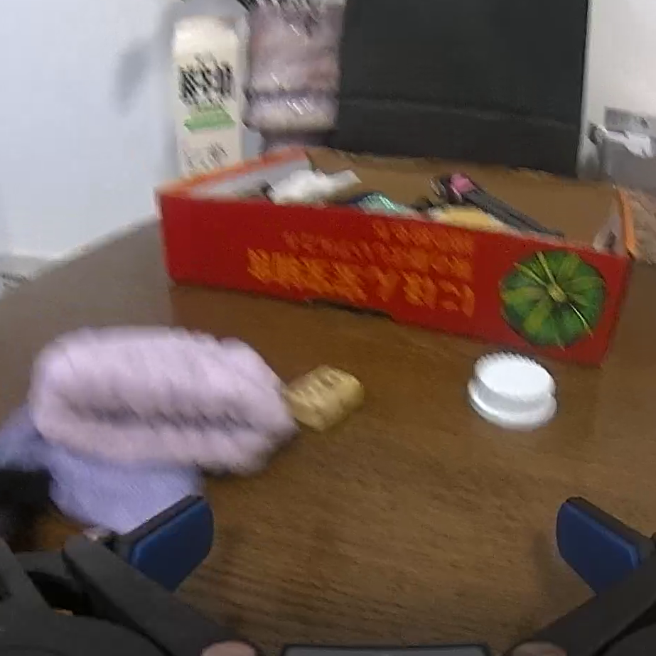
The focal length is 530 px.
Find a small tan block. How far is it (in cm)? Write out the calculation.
Pixel: (326, 396)
Endpoints: (310, 371), (340, 421)
Apparent span = √((340 - 310)² + (421 - 371)²) = 58 px
Real span ≈ 2.8 cm
Depth = focal length · real span / apparent span = 530 · 2.8 / 58 = 25.6 cm
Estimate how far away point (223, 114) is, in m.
0.500
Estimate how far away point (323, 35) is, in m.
0.463
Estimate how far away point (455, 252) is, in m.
0.286
